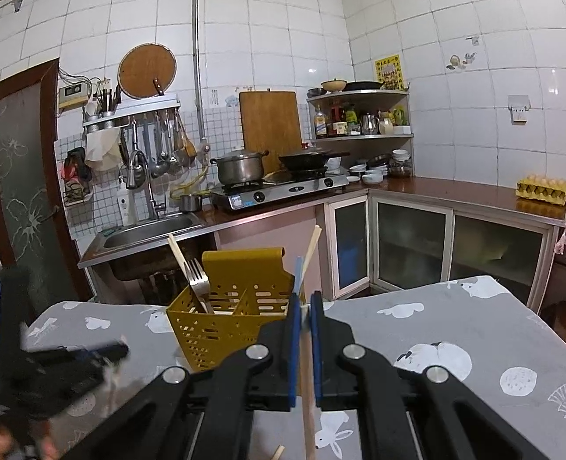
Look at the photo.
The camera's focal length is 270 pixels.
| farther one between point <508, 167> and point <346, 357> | Point <508, 167>. |
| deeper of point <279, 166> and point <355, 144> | Point <355, 144>. |
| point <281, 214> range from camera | 4 ft. |
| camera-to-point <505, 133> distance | 4 ft. |
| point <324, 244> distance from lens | 5 ft. |
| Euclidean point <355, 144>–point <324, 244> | 3 ft. |
